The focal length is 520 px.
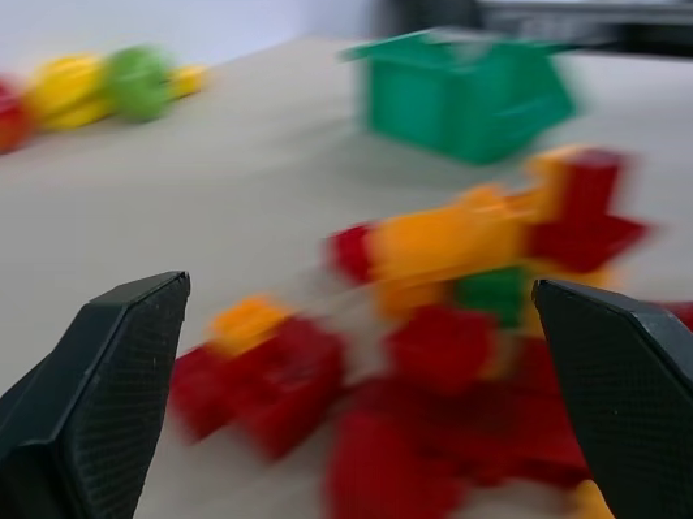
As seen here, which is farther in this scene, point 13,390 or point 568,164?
point 568,164

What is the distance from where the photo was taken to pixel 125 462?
7.0cm

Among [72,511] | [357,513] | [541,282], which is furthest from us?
[357,513]

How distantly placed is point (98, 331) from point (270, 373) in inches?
5.64

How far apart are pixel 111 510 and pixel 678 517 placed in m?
0.072

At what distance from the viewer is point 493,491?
7.19 inches

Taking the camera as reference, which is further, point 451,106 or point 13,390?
point 451,106

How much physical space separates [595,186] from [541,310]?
0.126 m

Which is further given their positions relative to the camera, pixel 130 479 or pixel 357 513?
pixel 357 513

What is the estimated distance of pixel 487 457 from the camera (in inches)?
6.99

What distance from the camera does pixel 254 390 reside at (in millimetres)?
201

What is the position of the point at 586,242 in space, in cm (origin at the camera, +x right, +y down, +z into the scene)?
(9.9, -0.7, 21.4)

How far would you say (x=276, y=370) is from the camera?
0.208 meters

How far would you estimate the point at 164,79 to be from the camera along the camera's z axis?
57.9 centimetres

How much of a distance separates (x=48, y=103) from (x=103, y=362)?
59.7cm

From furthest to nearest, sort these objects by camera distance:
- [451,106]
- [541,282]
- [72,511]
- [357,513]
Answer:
[451,106]
[357,513]
[541,282]
[72,511]

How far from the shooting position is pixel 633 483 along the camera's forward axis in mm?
72

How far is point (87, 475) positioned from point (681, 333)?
0.081 meters

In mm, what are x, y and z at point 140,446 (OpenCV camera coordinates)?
(-31, 28, 75)

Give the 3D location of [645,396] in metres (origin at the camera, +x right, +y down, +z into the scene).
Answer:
(0.040, 0.019, 0.070)

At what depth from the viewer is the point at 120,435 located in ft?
0.223

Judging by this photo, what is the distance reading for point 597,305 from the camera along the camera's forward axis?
8.3cm
